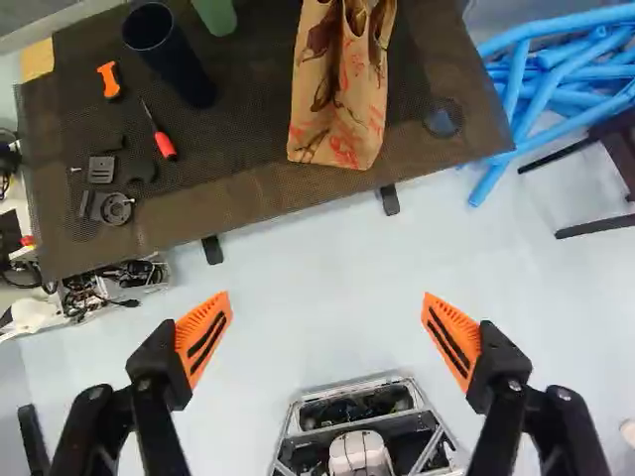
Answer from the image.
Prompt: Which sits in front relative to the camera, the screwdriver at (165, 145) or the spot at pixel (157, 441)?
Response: Of the two, the screwdriver at (165, 145) and the spot at pixel (157, 441), the one nearest the camera is the spot at pixel (157, 441).

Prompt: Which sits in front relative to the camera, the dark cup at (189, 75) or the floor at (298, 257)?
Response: Of the two, the dark cup at (189, 75) and the floor at (298, 257), the one nearest the camera is the dark cup.

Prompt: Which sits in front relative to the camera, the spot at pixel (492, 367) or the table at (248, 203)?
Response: Of the two, the spot at pixel (492, 367) and the table at (248, 203), the one nearest the camera is the spot at pixel (492, 367).

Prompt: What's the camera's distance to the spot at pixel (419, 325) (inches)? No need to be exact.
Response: The camera sees the spot at pixel (419, 325) at a depth of 44 in.

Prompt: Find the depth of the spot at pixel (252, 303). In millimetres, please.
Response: The spot at pixel (252, 303) has a depth from the camera of 1148 mm.

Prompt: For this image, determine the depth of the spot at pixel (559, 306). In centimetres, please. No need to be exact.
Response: From where the picture was taken, the spot at pixel (559, 306) is about 111 cm away.

